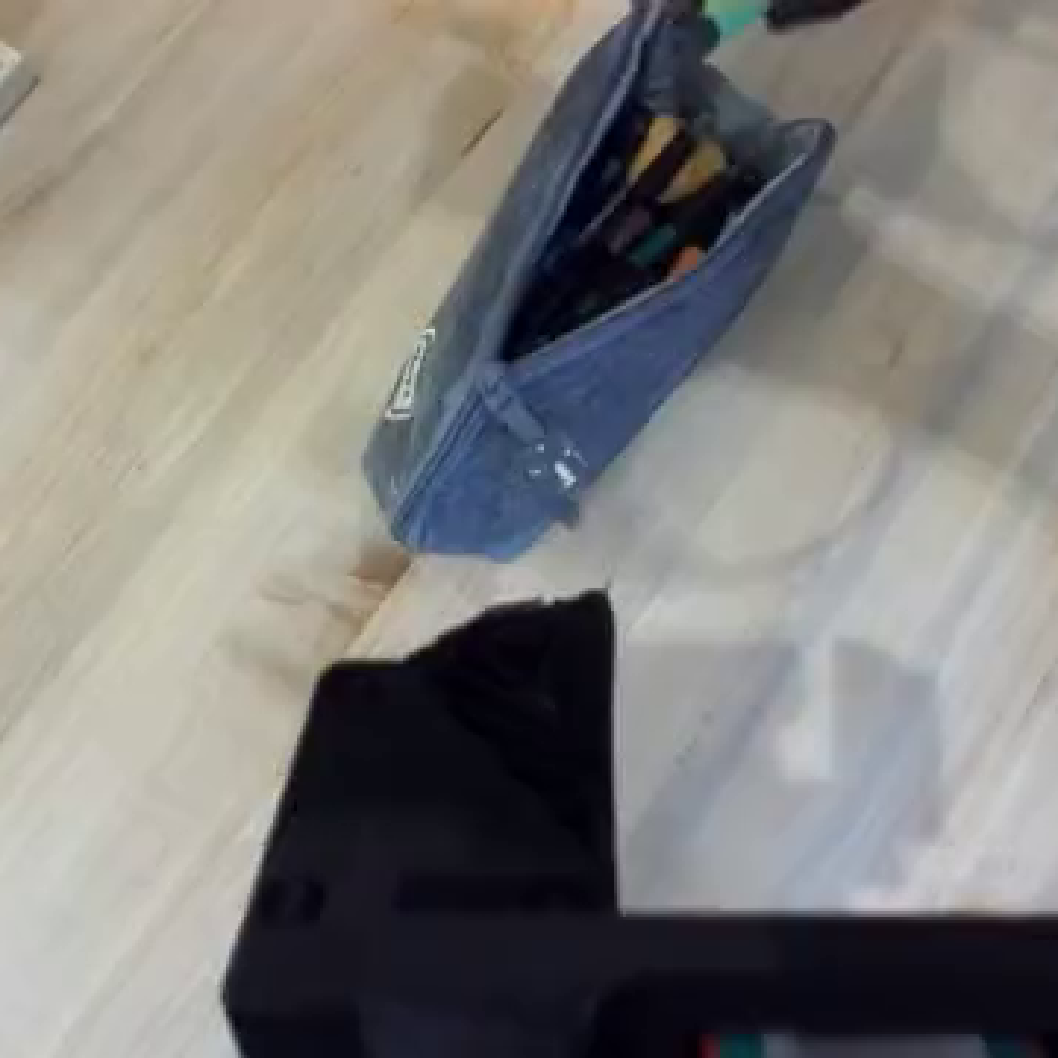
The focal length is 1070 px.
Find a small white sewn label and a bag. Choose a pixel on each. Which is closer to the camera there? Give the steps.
Small white sewn label: pixel (401, 409), depth ≈ 41.4 cm
Bag: pixel (512, 421), depth ≈ 36.7 cm
Depths: 36.7 < 41.4
Closer to the camera: bag
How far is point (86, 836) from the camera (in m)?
0.42
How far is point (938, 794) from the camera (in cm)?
44.2
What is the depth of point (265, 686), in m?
0.43
